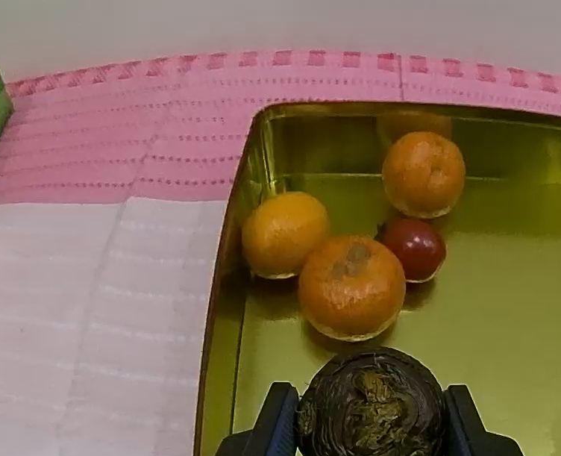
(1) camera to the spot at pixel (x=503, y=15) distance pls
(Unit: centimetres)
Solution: 28.5 centimetres
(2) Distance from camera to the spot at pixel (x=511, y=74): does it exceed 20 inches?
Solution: no
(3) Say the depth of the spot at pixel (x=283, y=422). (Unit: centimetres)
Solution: 10.2 centimetres
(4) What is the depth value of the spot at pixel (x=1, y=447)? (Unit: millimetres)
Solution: 164 millimetres
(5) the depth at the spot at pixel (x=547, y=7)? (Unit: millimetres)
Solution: 270 millimetres
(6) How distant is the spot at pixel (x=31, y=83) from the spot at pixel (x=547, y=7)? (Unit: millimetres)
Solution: 436 millimetres
